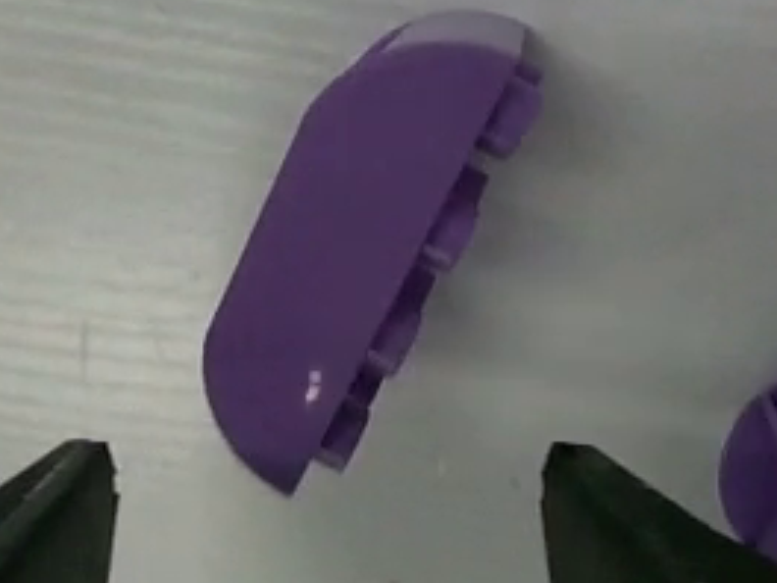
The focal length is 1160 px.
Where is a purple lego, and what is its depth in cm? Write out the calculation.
Position in the image: (369, 210)
Endpoints: (238, 454), (475, 13)
Size in pixels = sqrt((475 - 238)^2 + (454 - 13)^2) = 501 px
True size: about 6.5 cm
Depth = focal length * true size / size in pixels = 1160 * 6.5 / 501 = 15.0 cm
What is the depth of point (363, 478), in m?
0.184
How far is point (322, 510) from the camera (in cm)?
18.7
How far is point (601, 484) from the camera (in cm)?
12.4
